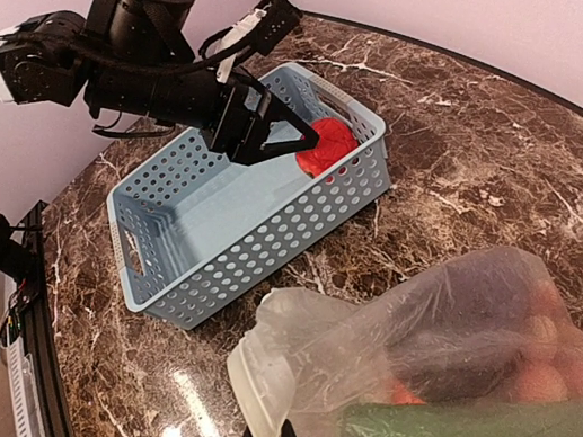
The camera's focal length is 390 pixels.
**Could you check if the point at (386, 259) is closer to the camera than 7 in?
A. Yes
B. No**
B

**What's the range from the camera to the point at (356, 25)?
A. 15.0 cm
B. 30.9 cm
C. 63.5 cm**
C

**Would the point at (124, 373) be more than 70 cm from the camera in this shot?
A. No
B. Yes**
A

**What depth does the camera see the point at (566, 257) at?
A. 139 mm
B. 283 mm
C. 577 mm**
B

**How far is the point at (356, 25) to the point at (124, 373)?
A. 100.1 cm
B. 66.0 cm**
B

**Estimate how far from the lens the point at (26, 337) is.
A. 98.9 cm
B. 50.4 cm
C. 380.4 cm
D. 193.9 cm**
B

